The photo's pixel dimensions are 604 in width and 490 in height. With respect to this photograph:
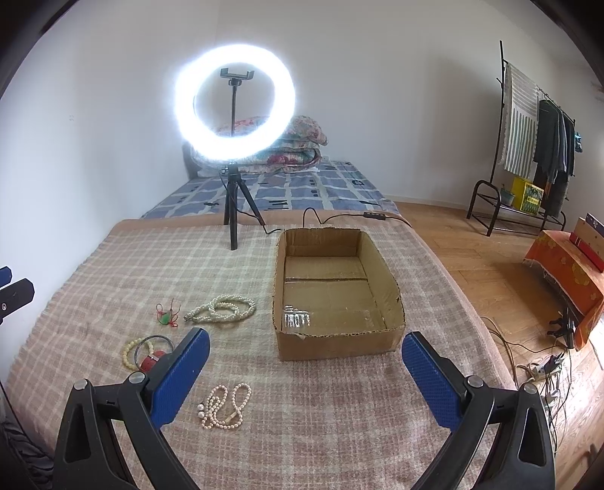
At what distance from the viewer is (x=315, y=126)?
1.075 metres

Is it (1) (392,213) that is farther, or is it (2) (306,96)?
(2) (306,96)

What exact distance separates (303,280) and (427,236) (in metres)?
1.223

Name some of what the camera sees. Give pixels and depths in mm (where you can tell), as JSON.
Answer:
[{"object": "empty cardboard box", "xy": [336, 290], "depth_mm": 401}, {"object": "coiled pearl necklace", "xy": [223, 309]}, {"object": "small pearl strand", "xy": [239, 414]}, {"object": "clothes rack", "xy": [529, 150]}, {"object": "tripod", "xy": [233, 195], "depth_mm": 512}]

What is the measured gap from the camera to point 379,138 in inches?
60.40

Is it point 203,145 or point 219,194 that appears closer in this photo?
point 203,145

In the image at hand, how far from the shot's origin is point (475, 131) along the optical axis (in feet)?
4.539

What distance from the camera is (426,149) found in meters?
1.551

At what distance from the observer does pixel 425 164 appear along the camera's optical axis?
1.627 metres

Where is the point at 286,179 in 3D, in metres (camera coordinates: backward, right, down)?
(-1.099, -0.085, -0.410)

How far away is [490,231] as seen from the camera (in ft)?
4.444

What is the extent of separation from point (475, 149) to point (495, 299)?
59.27 inches

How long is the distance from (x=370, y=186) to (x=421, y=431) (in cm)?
104.3

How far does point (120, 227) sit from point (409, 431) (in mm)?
912

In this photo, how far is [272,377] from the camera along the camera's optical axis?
0.881 feet

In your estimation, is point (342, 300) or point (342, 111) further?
point (342, 111)

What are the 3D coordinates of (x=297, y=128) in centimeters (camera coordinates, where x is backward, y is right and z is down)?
(-104.5, -3.4, -68.0)

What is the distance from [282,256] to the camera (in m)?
0.431
